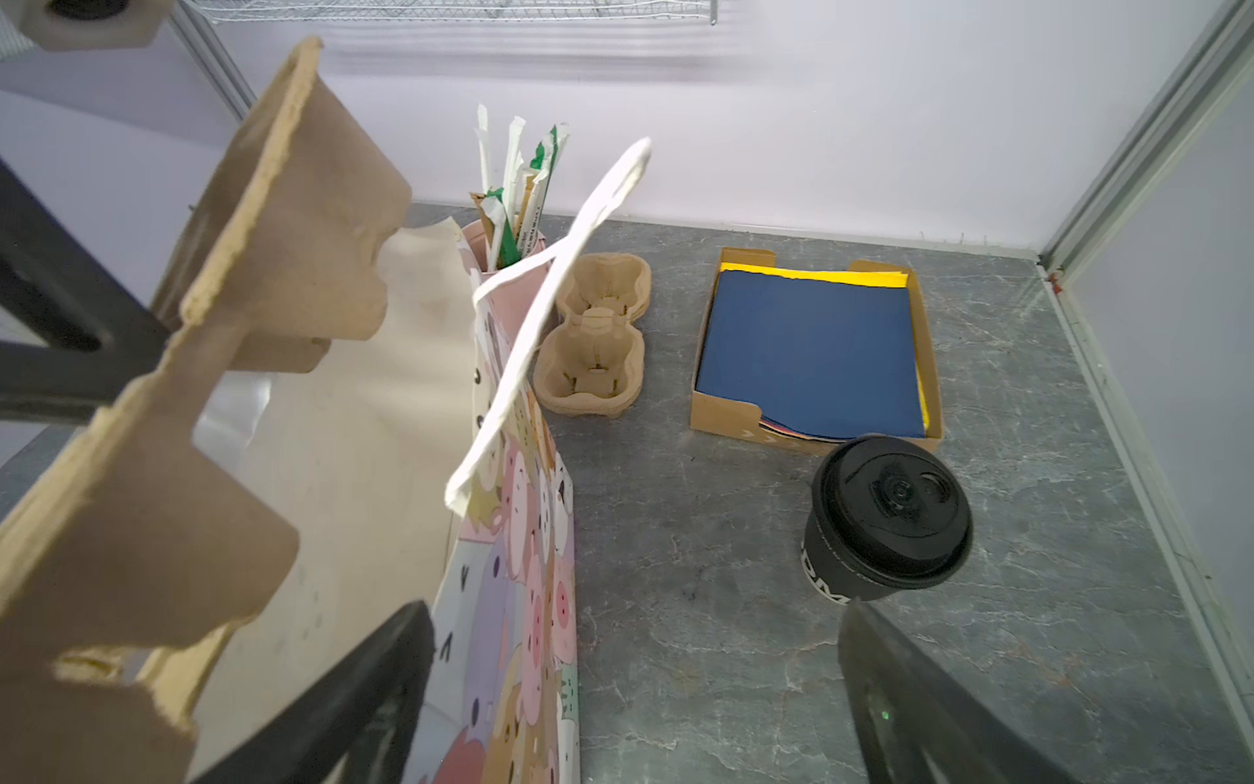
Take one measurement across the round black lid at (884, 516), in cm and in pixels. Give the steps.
Physical size ≈ 7.8 cm
Opposite edges: (856, 552), (933, 456)
Size in pixels = √((933 - 856)² + (552 - 456)²) = 123 px
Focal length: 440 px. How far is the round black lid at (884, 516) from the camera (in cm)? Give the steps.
Depth = focal length × physical size / size in pixels = 440 × 7.8 / 123 = 27.9 cm
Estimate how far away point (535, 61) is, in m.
0.571
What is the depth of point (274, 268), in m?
0.109
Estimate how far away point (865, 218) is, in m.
0.605
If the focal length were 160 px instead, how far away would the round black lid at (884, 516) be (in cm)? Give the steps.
Depth = focal length × physical size / size in pixels = 160 × 7.8 / 123 = 10.1 cm
